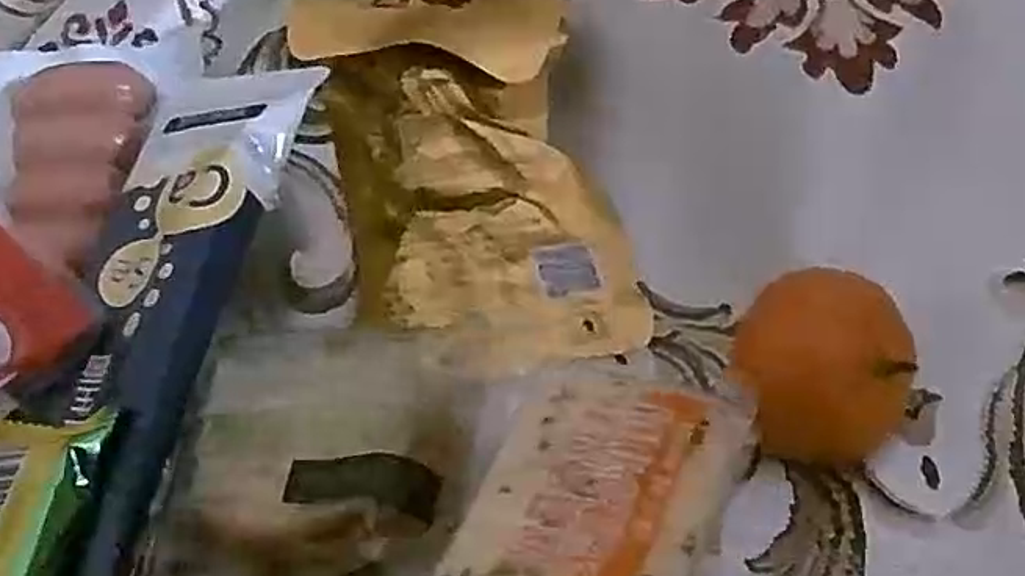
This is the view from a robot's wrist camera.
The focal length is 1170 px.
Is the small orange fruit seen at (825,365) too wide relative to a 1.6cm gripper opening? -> yep
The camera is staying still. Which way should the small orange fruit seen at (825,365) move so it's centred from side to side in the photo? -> left
